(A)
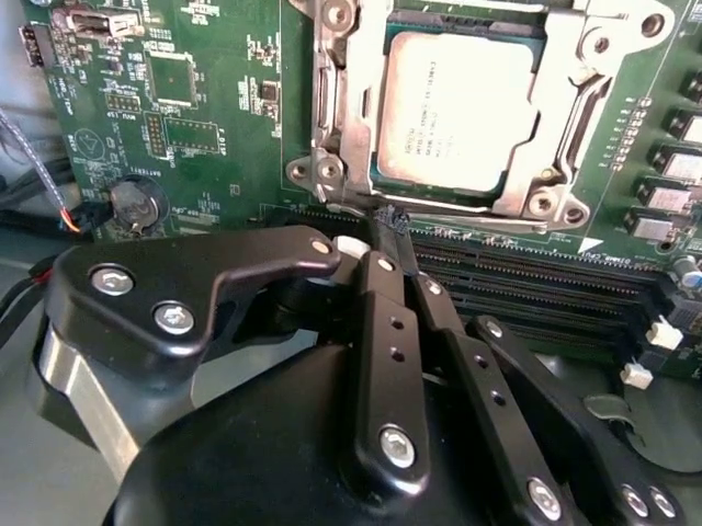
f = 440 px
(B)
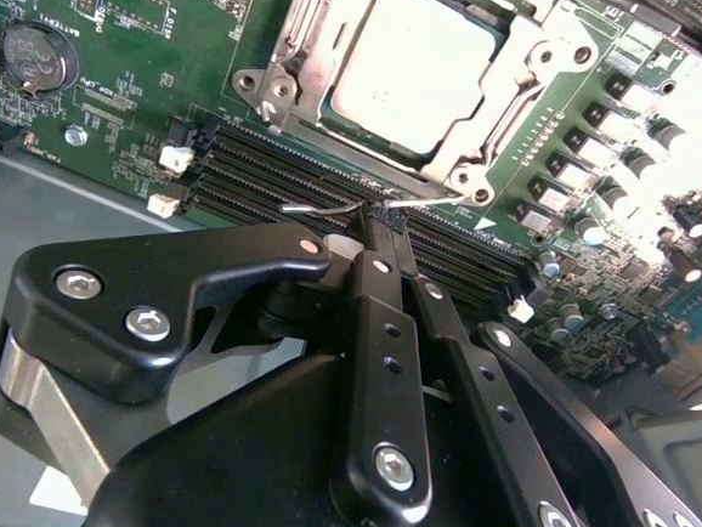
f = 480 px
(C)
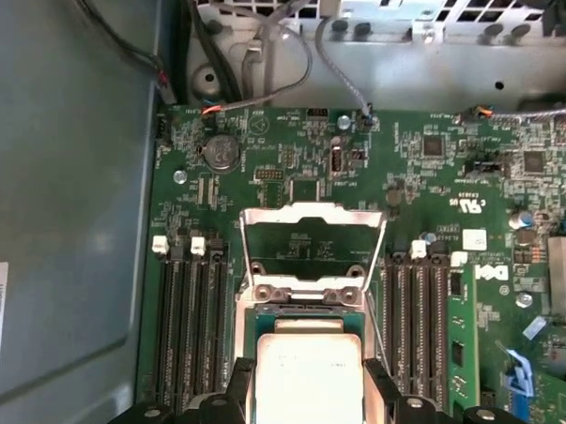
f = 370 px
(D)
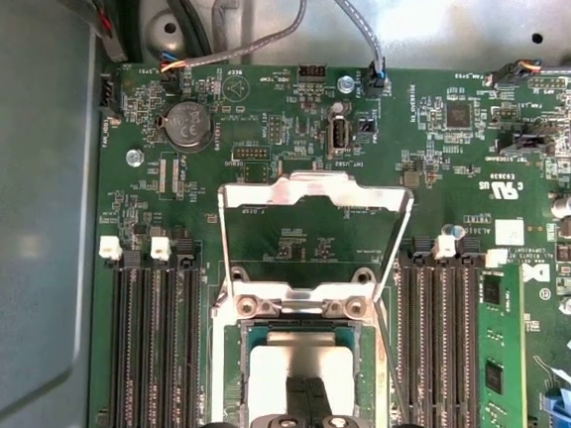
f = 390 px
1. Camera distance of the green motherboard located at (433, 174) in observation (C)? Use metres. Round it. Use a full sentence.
Measured from the camera, the green motherboard located at (433, 174) in observation (C) is 0.21 metres away.
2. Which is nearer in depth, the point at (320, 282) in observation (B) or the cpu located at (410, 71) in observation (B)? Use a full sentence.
Of the two, the point at (320, 282) in observation (B) and the cpu located at (410, 71) in observation (B), the one nearest the camera is the point at (320, 282) in observation (B).
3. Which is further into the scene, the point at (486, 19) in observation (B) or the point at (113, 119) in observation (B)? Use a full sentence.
Of the point at (486, 19) in observation (B) and the point at (113, 119) in observation (B), the more remote from the camera is the point at (113, 119) in observation (B).
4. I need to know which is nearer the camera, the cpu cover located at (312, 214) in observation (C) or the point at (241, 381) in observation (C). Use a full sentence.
Between the cpu cover located at (312, 214) in observation (C) and the point at (241, 381) in observation (C), the lens is nearest to the point at (241, 381) in observation (C).
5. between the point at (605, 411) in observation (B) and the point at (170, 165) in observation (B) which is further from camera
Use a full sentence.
Ranking the point at (605, 411) in observation (B) and the point at (170, 165) in observation (B) by depth, the farther comes out as the point at (605, 411) in observation (B).
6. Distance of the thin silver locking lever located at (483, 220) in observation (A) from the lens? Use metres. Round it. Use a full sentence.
The thin silver locking lever located at (483, 220) in observation (A) is at a depth of 0.15 metres.
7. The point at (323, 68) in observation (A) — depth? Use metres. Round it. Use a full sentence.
Relative to the camera, the point at (323, 68) in observation (A) sits at a depth of 0.13 metres.
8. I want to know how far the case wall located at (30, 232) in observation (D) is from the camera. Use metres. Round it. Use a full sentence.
The camera is separated from the case wall located at (30, 232) in observation (D) by 0.13 metres.
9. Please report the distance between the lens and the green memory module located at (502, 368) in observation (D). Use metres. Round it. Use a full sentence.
The scene depth at the green memory module located at (502, 368) in observation (D) is 0.15 metres.
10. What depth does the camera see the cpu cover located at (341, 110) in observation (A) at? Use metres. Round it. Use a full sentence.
The cpu cover located at (341, 110) in observation (A) lies at roughly 0.13 metres from the camera.
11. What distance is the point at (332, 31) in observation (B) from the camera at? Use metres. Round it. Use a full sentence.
The point at (332, 31) in observation (B) has a depth from the camera of 0.15 metres.
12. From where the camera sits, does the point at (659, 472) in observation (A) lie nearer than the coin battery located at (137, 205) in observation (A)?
Yep
